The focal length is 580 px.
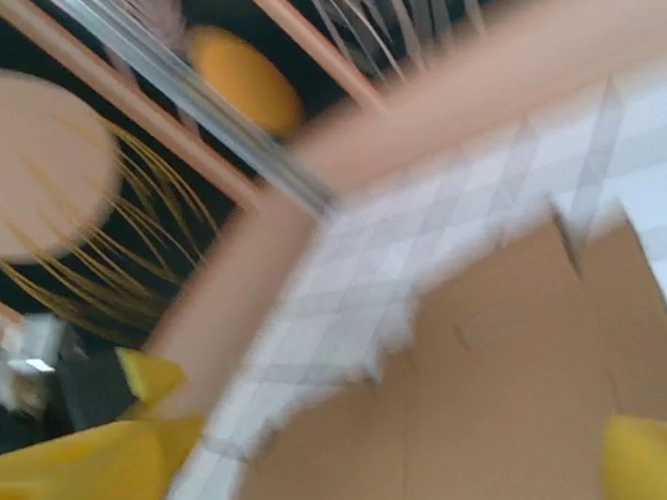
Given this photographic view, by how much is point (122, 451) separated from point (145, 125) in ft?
2.802

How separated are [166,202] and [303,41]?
31.9 centimetres

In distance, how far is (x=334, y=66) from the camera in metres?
0.732

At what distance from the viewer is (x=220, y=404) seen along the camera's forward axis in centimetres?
78.8

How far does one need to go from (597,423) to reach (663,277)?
0.103 m

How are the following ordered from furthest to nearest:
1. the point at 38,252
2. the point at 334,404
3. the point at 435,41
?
the point at 38,252 > the point at 435,41 > the point at 334,404

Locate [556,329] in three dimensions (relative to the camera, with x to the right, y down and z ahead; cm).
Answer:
(15.7, 5.6, 39.7)

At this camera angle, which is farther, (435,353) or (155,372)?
(435,353)

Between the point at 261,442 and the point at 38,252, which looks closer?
the point at 261,442

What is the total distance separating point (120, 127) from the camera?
0.851m

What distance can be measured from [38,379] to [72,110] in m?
0.571

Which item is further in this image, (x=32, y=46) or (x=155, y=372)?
(x=32, y=46)

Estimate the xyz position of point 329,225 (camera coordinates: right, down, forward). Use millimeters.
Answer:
(-5, -37, 892)

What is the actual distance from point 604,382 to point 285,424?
0.359 metres

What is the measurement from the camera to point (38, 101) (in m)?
0.800

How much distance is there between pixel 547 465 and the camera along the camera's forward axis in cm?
33.6

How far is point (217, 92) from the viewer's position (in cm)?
89.7

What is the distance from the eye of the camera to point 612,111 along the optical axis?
0.501 meters

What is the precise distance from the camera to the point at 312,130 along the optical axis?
86.4 centimetres

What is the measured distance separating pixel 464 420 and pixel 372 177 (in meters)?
0.526

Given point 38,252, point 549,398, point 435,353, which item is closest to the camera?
point 549,398

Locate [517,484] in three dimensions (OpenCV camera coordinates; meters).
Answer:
(0.111, 0.142, 0.345)

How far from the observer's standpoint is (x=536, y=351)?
0.400 meters
